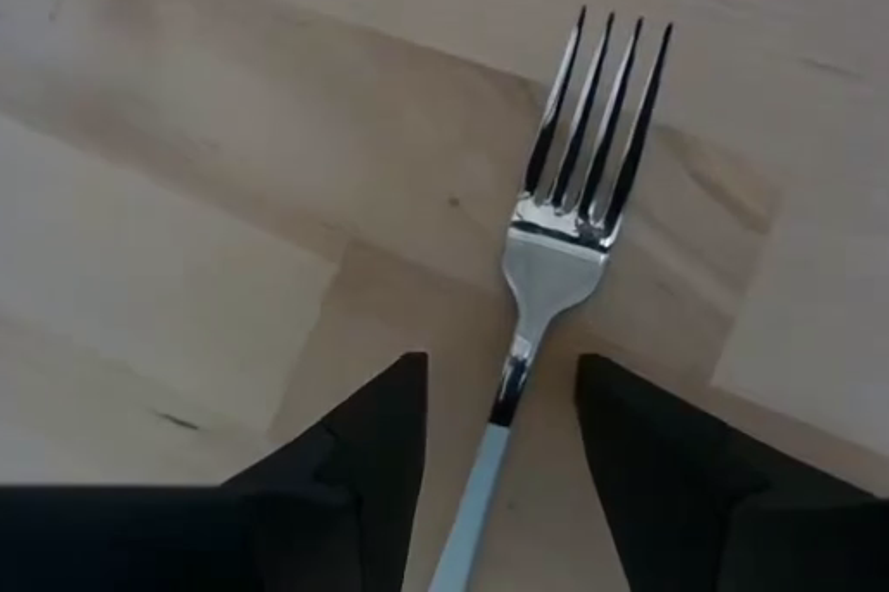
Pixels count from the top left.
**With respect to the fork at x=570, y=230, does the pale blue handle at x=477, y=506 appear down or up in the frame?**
Down

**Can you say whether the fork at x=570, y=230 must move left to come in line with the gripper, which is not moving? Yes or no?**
Yes

